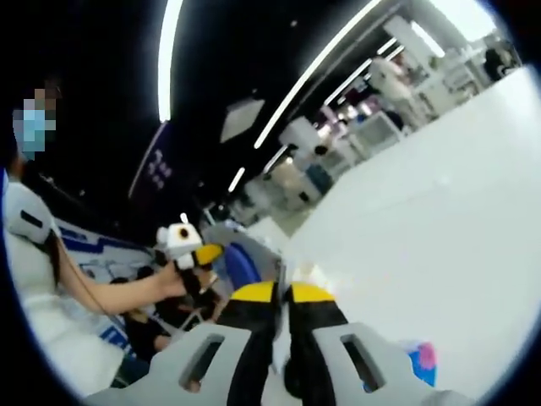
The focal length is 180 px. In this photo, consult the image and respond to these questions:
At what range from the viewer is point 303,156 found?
3.668 meters

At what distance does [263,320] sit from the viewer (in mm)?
65

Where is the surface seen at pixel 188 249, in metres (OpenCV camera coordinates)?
(-0.179, 0.089, 0.310)

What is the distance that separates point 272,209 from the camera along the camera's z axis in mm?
5573

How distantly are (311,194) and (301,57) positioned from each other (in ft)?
11.588

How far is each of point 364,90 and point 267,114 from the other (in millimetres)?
2588

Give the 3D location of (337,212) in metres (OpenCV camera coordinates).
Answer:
(0.248, 0.041, 0.743)

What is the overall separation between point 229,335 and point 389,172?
2.523 ft

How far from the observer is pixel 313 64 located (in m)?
2.934

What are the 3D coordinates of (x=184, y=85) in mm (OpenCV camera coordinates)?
(-1295, -1609, 1799)

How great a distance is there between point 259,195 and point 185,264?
5.434 metres

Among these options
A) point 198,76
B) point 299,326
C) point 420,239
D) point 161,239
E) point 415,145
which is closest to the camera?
point 299,326

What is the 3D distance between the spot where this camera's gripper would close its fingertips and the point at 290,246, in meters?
0.715

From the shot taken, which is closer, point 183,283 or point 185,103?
point 183,283

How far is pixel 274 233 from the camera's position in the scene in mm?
2290

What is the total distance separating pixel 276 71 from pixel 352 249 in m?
3.577

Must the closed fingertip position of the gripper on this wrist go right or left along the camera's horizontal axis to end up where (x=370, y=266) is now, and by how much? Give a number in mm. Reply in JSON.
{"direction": "right", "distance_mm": 181}

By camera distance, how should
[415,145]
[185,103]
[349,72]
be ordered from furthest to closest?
[349,72]
[185,103]
[415,145]

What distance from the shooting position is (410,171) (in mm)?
498

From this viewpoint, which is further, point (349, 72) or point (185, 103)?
point (349, 72)

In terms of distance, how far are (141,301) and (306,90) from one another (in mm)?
5482

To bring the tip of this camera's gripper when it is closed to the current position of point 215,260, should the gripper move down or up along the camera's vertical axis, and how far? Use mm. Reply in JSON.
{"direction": "down", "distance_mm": 29}

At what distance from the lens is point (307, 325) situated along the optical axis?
6.1 cm

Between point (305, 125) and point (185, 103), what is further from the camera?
point (305, 125)

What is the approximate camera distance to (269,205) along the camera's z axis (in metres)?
5.590

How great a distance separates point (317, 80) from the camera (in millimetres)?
4122

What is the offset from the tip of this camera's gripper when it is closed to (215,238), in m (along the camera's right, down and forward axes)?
(-0.105, -0.004, 0.121)
